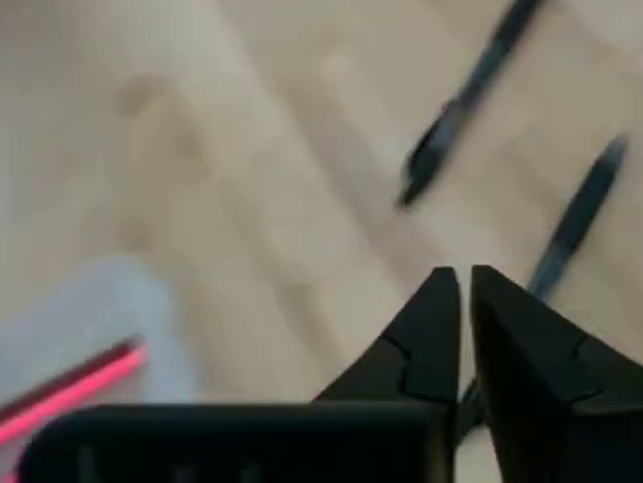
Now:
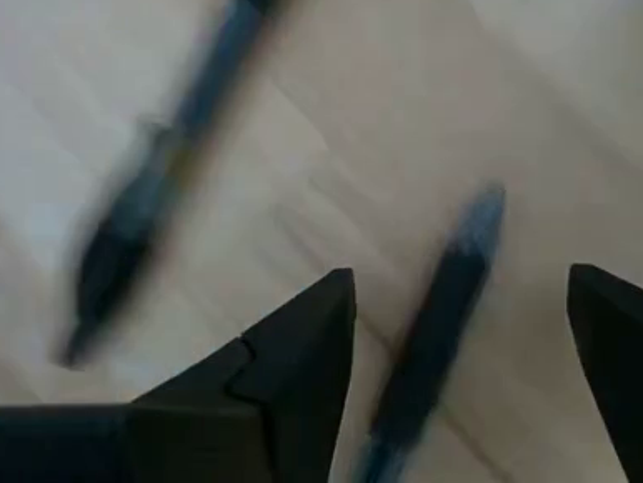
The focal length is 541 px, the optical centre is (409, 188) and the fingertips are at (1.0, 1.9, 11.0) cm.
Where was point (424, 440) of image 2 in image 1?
[577, 256]
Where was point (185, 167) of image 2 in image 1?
[461, 122]
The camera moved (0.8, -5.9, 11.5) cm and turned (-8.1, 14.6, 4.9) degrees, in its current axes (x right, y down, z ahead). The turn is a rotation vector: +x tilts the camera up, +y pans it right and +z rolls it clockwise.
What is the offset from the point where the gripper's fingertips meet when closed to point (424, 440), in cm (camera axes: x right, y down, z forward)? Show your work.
Match in image 1: (577, 256)
Lens distortion: small
Without the rotation = (577, 256) rotated by (8.1, -14.6, -4.9) degrees = (435, 169)
Parallax in y = 169 - 440 = -271 px
Pixels from centre = 169 - 188 = -19 px
Depth = (focal length · move down - pixels from centre · move ahead) / parallax = (541 · (-5.9) - (-19) · 11.5) / (-271) = (-3191.9 - (-218.5)) / (-271) = -2973.4 / (-271) = 11.0 cm
Right of the camera = (x - centre x) · depth / focal length = (424 - 409) · 11.0 / 541 = 0.3 cm
Down from the camera = (y - centre y) · depth / focal length = (440 - 188) · 11.0 / 541 = 5.1 cm
From the fingertips = (right, down, depth) - fingertips = (0.3, 5.1, 11.0) - (1.0, 1.9, 11.0) = (-0.7, 3.2, 0.0) cm
Between the fingers? no
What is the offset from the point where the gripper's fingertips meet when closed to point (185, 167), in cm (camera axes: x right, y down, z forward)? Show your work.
Match in image 1: (461, 122)
Lens distortion: small
Without the rotation = (461, 122) rotated by (8.1, -14.6, -4.9) degrees = (312, 43)
Parallax in x = 312 - 185 = 127 px
Pixels from centre = 312 - 409 = -97 px
Depth = (focal length · move right - pixels from centre · move ahead) / parallax = (541 · 0.8 - (-97) · 11.5) / 127 = (432.8 - (-1115.5)) / 127 = 1548.3 / 127 = 12.2 cm
Right of the camera = (x - centre x) · depth / focal length = (185 - 409) · 12.2 / 541 = -5.1 cm
Down from the camera = (y - centre y) · depth / focal length = (167 - 188) · 12.2 / 541 = -0.5 cm
From the fingertips = (right, down, depth) - fingertips = (-5.1, -0.5, 12.2) - (1.0, 1.9, 11.0) = (-6.1, -2.4, 1.2) cm
Between the fingers? no
